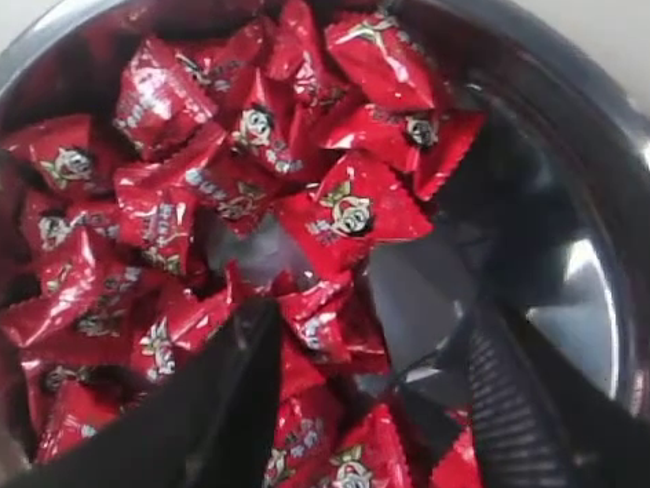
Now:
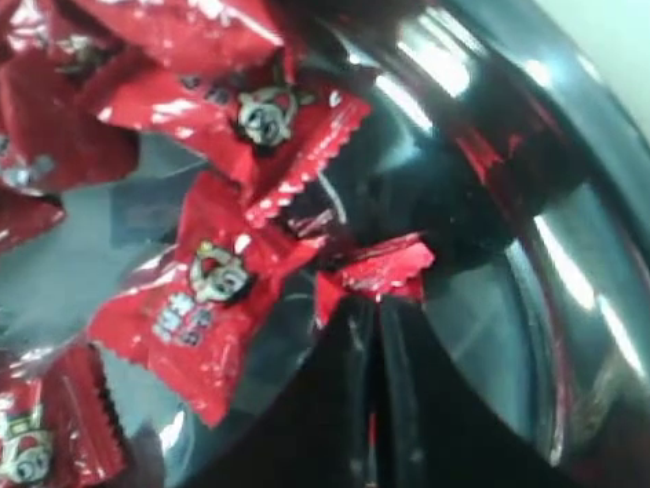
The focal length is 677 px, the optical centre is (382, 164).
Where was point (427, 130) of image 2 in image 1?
[528, 144]
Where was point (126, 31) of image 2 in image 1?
[357, 79]
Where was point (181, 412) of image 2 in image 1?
hidden
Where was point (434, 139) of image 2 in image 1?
[532, 150]
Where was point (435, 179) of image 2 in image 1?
[533, 177]
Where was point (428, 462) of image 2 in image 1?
on the gripper
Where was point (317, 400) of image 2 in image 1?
on the gripper
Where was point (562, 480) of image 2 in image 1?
on the gripper
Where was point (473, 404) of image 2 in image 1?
on the gripper
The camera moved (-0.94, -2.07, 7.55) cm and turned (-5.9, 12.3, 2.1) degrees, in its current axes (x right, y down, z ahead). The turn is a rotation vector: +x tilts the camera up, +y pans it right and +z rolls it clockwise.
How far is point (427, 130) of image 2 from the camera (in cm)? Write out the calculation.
Match in image 1: (528, 144)
Lens distortion: small
Without the rotation = (528, 144) rotated by (5.9, -12.3, -2.1) degrees = (379, 72)
Parallax in y = 72 - 130 = -58 px
Pixels from centre = 72 - 164 = -92 px
Depth = (focal length · move down - pixels from centre · move ahead) / parallax = (677 · (-2.07) - (-92) · 7.55) / (-58) = (-1401.39 - (-694.6)) / (-58) = -706.79 / (-58) = 12.2 cm
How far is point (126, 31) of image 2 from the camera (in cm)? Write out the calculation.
Match in image 1: (357, 79)
Lens distortion: small
Without the rotation = (357, 79) rotated by (5.9, -12.3, -2.1) degrees = (201, 7)
Parallax in x = 201 - 126 = 75 px
Pixels from centre = 201 - 382 = -181 px
Depth = (focal length · move right - pixels from centre · move ahead) / parallax = (677 · (-0.94) - (-181) · 7.55) / 75 = (-636.38 - (-1366.55)) / 75 = 730.17 / 75 = 9.7 cm
